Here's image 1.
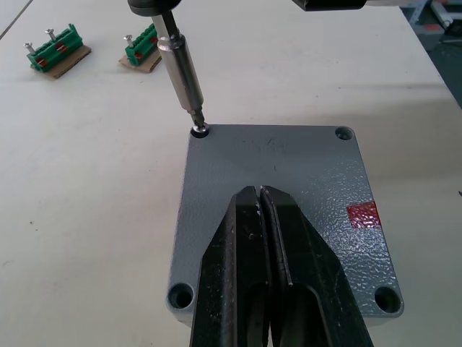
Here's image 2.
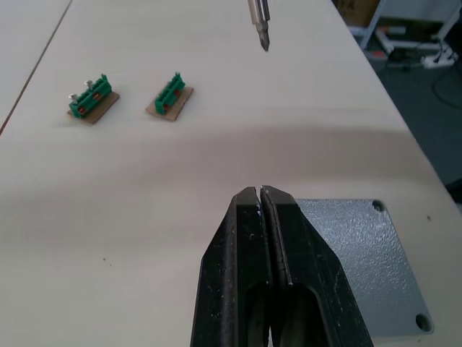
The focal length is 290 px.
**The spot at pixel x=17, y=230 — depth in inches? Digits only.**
7.9

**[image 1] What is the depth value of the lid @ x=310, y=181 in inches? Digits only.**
4.2

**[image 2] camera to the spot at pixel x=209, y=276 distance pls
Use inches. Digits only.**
2.4

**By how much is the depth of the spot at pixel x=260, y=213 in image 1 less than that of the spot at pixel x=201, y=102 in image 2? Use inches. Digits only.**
8.1

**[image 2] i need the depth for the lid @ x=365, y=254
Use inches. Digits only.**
5.8

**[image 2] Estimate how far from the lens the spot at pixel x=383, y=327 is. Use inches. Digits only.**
5.1

